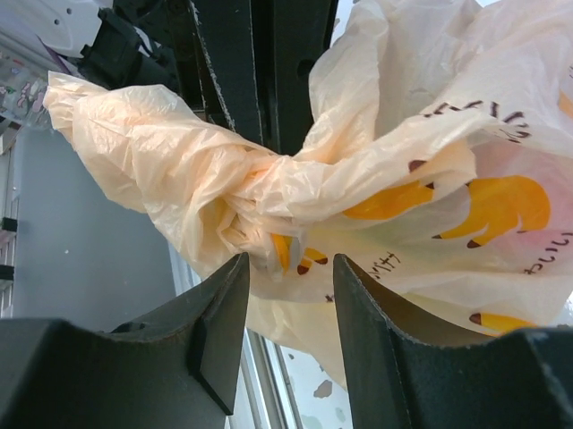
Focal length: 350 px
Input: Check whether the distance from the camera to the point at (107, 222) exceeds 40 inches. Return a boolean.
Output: false
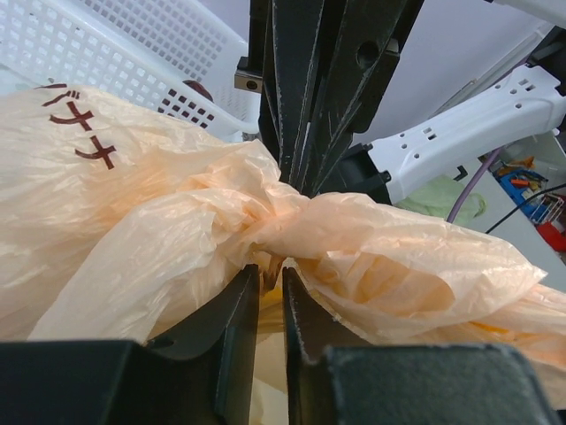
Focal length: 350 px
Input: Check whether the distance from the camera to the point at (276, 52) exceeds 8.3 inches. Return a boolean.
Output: false
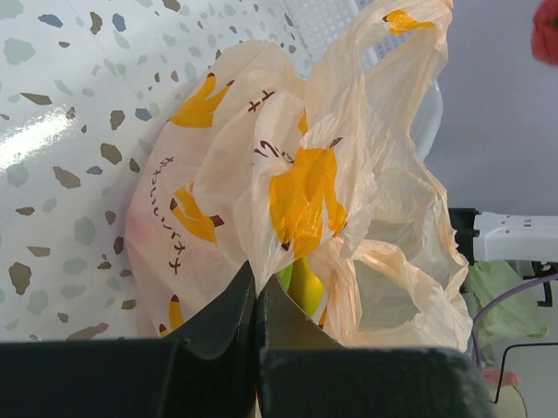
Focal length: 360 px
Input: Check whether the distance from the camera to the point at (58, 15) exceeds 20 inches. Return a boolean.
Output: false
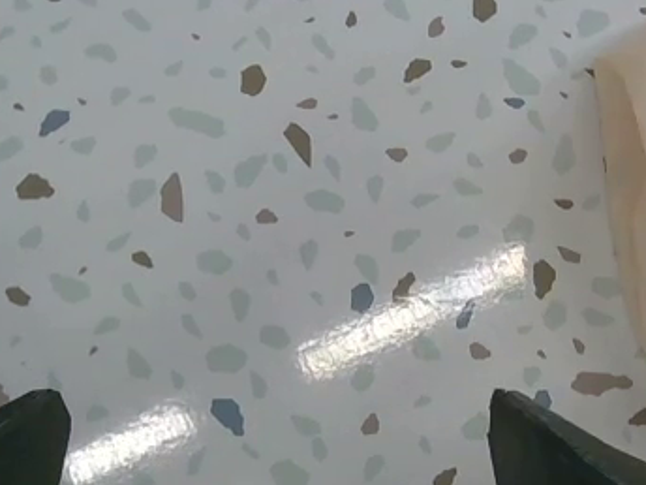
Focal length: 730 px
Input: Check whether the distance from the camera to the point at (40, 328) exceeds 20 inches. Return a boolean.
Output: false
